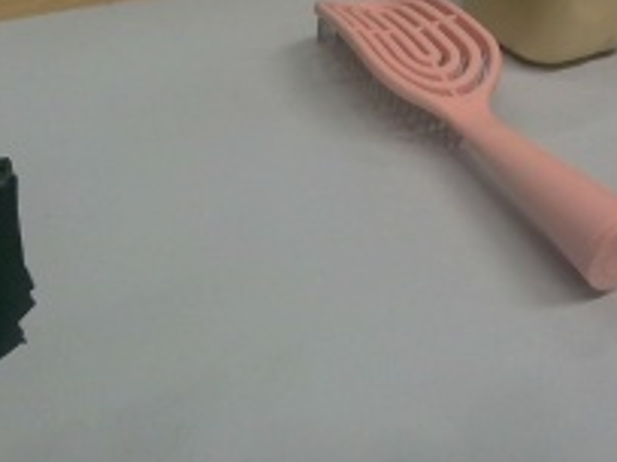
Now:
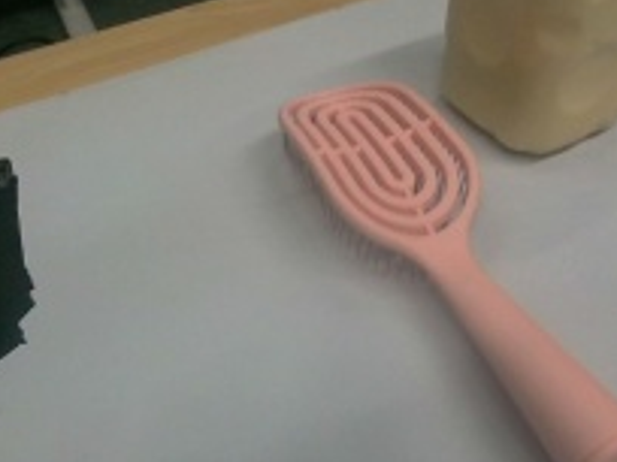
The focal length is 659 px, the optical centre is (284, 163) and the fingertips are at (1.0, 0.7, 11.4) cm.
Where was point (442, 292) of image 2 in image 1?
[465, 142]
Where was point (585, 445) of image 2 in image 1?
[594, 230]
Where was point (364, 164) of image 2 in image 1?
[396, 43]
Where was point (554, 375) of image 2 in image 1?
[569, 184]
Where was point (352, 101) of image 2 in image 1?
[382, 4]
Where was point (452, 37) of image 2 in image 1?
out of view
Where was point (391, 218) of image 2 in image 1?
[421, 81]
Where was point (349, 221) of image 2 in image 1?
[384, 82]
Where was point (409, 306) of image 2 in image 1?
[433, 164]
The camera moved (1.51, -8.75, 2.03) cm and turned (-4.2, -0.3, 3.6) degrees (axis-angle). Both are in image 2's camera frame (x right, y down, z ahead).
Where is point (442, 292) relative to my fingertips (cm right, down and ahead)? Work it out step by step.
Match in image 1: (465, 142)
Lens distortion: small
Without the rotation = (465, 142) rotated by (4.2, 0.3, -3.6) degrees = (467, 82)
Shift in y = 82 − 292 = -210 px
Pixels from centre = 82 − 163 = -81 px
Depth = (focal length × move down − pixels from centre × move ahead) ÷ shift = (659 × (-8.75) − (-81) × 2.03) ÷ (-210) = (-5766.25 − (-164.43)) ÷ (-210) = -5601.82 ÷ (-210) = 26.7 cm
Right of the camera = (x − centre x) × depth ÷ focal length = (442 − 284) × 26.7 ÷ 659 = 6.4 cm
Down from the camera = (y − centre y) × depth ÷ focal length = (292 − 163) × 26.7 ÷ 659 = 5.2 cm
From the fingertips = (right, down, depth) − fingertips = (6.4, 5.2, 26.7) − (1.0, 0.7, 11.4) = (5.4, 4.5, 15.3) cm
Would the fingertips close on that exact spot? no
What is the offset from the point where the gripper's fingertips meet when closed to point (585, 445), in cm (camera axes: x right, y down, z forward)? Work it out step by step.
Match in image 1: (594, 230)
Lens distortion: small
Without the rotation = (594, 230) rotated by (4.2, 0.3, -3.6) degrees = (599, 162)
Shift in y = 162 − 445 = -283 px
Pixels from centre = 162 − 163 = -1 px
Depth = (focal length × move down − pixels from centre × move ahead) ÷ shift = (659 × (-8.75) − (-1) × 2.03) ÷ (-283) = (-5766.25 − (-2.03)) ÷ (-283) = -5764.22 ÷ (-283) = 20.4 cm
Right of the camera = (x − centre x) × depth ÷ focal length = (585 − 284) × 20.4 ÷ 659 = 9.3 cm
Down from the camera = (y − centre y) × depth ÷ focal length = (445 − 163) × 20.4 ÷ 659 = 8.7 cm
From the fingertips = (right, down, depth) − fingertips = (9.3, 8.7, 20.4) − (1.0, 0.7, 11.4) = (8.3, 8.0, 9.0) cm
Would the fingertips close on that exact spot? no
